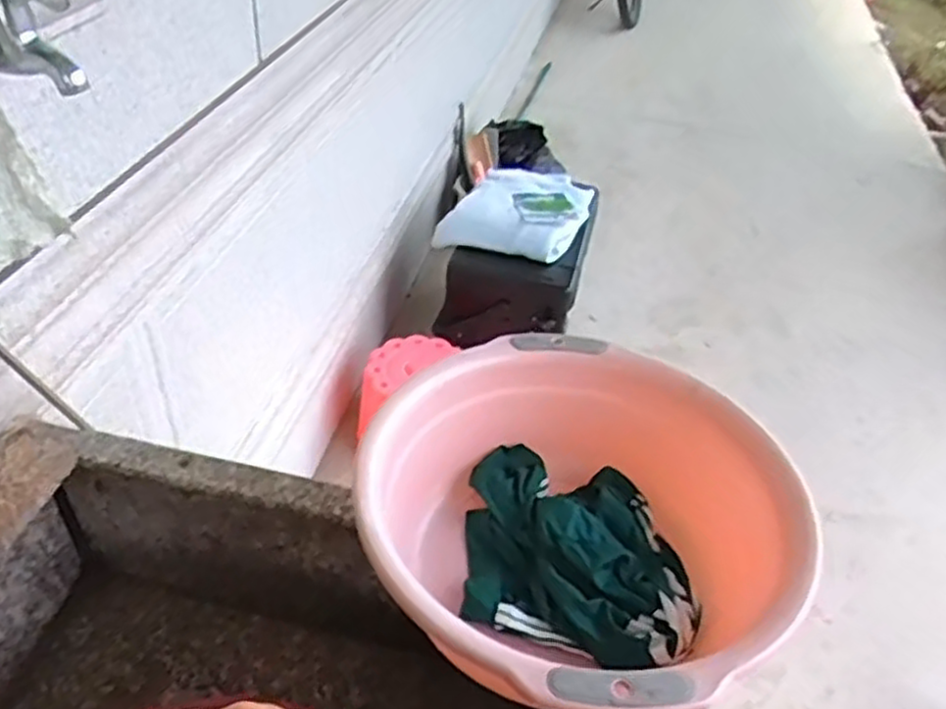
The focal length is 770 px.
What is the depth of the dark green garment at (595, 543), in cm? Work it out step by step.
Opposite edges: (460, 609), (701, 609)
Actual size ≈ 19.3 cm
Size in the image = 701 − 460 = 241 px
Distance from the camera = focal length × actual size / size in the image = 770 × 19.3 / 241 = 61.7 cm
